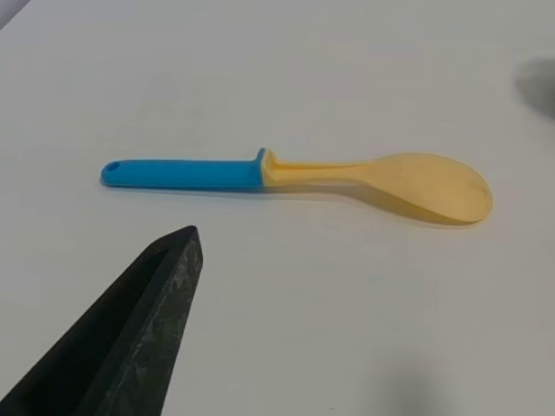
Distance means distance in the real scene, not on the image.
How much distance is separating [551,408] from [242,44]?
13.53 inches

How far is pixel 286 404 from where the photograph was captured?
0.229 m

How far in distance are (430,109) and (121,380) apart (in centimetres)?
32.9

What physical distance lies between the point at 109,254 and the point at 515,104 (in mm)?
267

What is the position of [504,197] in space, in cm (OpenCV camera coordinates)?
(12.5, -0.6, 30.8)

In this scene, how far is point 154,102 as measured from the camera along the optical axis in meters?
0.407

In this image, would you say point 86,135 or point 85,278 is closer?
point 85,278

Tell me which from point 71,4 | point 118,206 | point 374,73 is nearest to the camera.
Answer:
point 118,206

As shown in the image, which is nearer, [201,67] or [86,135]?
[86,135]

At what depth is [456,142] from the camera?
1.141 ft

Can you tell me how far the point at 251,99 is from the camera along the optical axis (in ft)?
1.314

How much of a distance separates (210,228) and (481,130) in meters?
0.178

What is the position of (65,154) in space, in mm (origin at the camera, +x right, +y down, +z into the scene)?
(-124, -31, 371)

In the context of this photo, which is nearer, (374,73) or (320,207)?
(320,207)

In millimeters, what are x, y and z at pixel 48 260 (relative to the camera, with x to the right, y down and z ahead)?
(-111, 27, 305)

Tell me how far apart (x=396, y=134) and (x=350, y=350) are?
162 millimetres

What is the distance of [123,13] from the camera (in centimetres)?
51.2

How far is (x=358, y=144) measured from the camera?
35.4 cm

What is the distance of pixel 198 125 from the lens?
382 millimetres

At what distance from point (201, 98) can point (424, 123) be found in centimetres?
14.9

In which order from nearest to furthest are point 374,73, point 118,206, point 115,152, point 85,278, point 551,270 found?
1. point 551,270
2. point 85,278
3. point 118,206
4. point 115,152
5. point 374,73

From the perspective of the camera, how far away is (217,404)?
233 millimetres

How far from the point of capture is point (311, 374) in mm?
238
